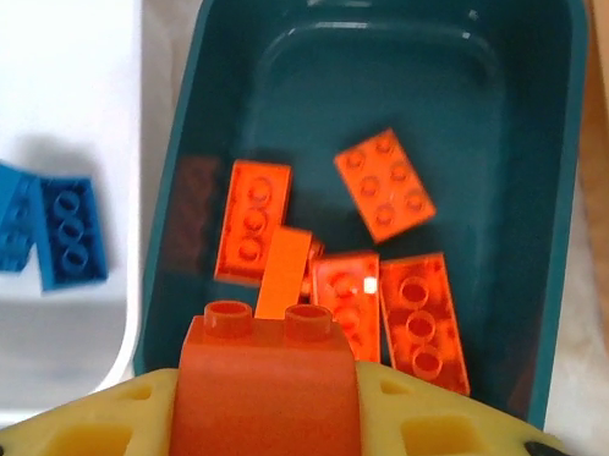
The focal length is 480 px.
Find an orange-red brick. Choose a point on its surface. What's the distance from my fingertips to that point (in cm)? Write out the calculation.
Where the fingertips would meet: pixel (255, 392), depth ≈ 9.3 cm
Orange-red brick: pixel (263, 400), depth ≈ 7.5 cm
Forward = object depth - fingertip depth = 7.5 - 9.3 = -1.8 cm
Right of the fingertips ≈ 0.1 cm
Down from the fingertips ≈ -0.5 cm
Distance = √(forward² + right² + down²) = √((-1.8)² + 0.1² + (-0.5)²) = 1.9 cm
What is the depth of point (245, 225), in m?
0.257
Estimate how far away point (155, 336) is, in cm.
21.9
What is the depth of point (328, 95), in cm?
27.1
